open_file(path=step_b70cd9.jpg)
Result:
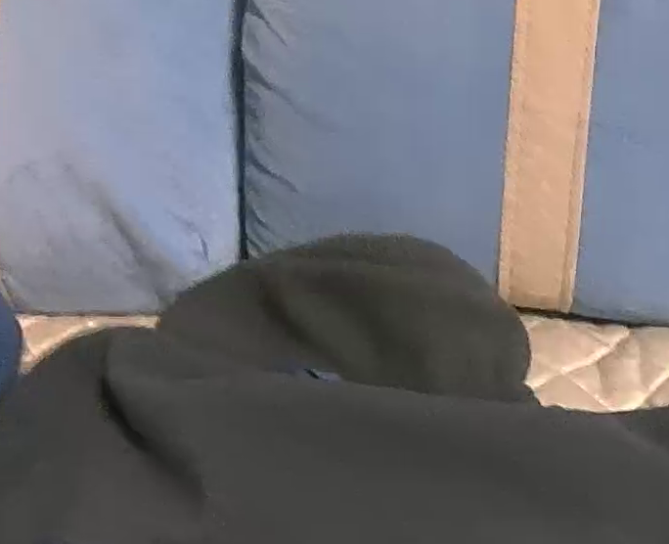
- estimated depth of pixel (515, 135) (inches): 14.8
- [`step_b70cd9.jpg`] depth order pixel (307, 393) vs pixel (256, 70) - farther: pixel (256, 70)
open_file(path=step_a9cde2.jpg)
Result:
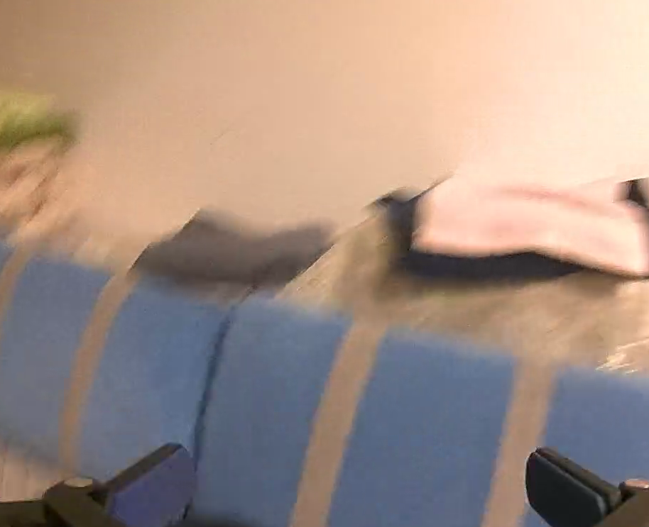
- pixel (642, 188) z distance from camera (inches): 28.0
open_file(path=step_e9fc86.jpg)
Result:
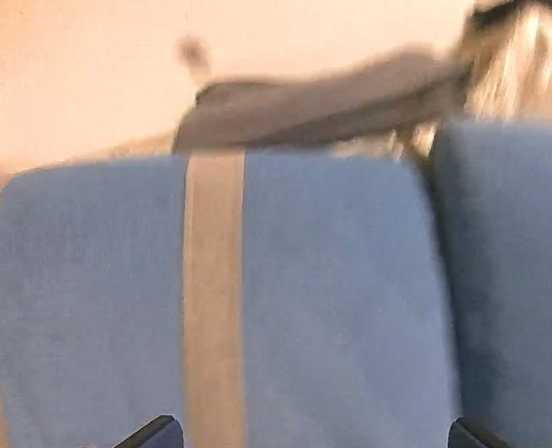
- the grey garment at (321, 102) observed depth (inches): 19.2
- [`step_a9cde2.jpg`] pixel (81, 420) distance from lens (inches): 26.8
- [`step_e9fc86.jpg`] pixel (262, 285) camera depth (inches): 13.7
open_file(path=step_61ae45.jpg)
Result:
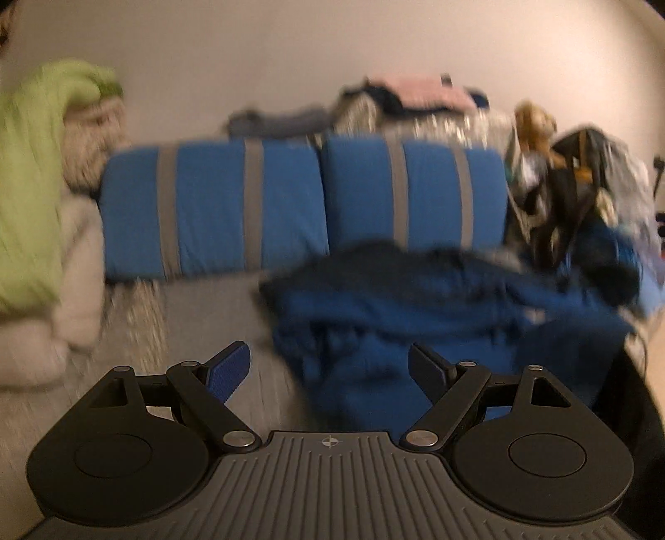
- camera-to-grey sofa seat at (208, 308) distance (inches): 22.8
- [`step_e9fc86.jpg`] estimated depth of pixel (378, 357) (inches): 13.5
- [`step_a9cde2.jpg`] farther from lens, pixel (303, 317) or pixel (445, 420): pixel (303, 317)
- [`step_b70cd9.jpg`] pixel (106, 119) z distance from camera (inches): 16.8
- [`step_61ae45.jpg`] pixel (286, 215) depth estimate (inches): 26.6
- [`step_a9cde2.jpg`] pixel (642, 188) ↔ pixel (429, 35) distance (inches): 17.0
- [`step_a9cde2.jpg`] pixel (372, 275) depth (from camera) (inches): 28.0
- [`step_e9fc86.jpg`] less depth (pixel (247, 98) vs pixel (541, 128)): pixel (541, 128)
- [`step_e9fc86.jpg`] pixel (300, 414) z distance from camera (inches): 13.0
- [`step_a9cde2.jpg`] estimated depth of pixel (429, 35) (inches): 33.1
